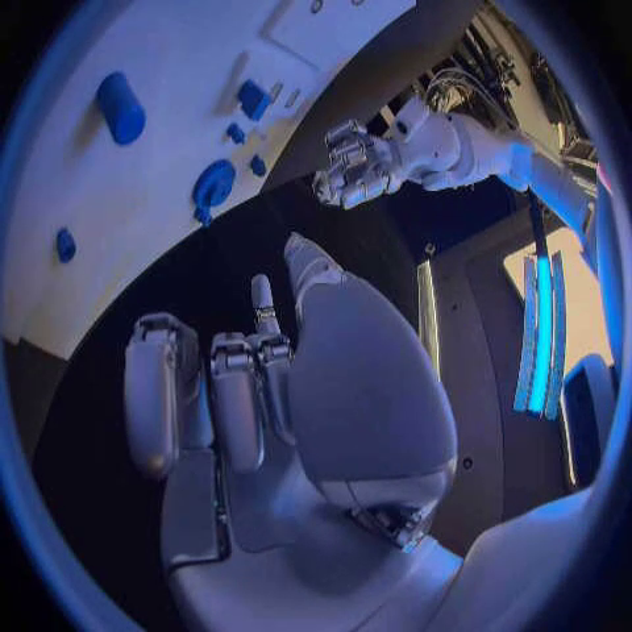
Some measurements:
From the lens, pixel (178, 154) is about 10.1 centimetres away.
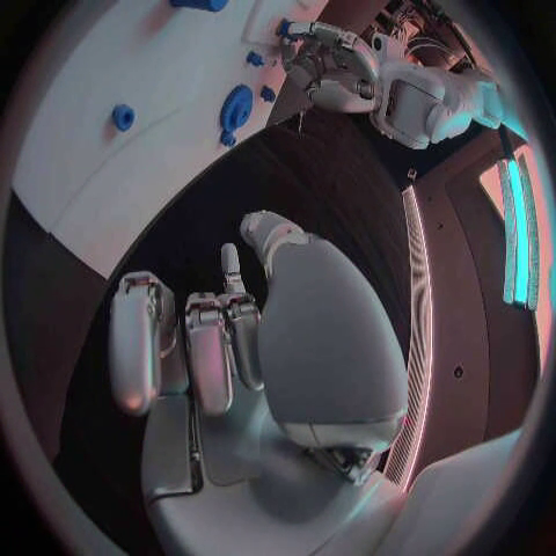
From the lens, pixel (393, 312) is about 110.9 centimetres away.
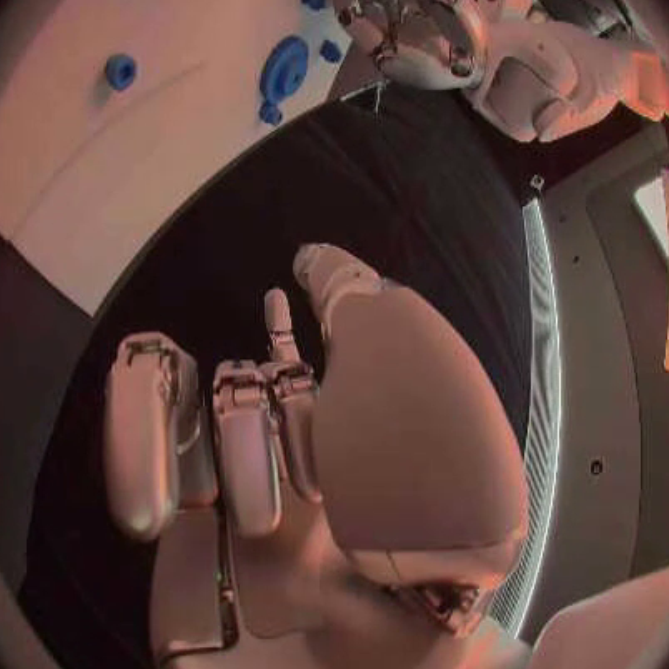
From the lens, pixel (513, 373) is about 117.4 centimetres away.
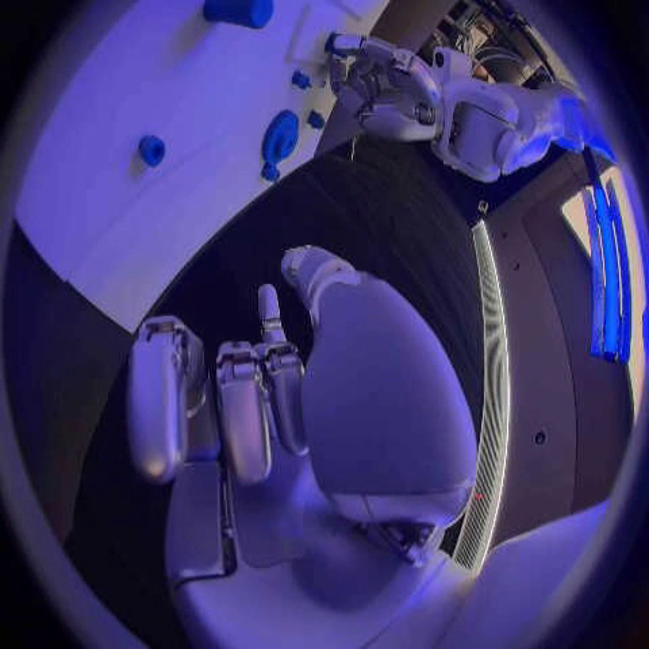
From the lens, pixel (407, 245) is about 101.7 centimetres away.
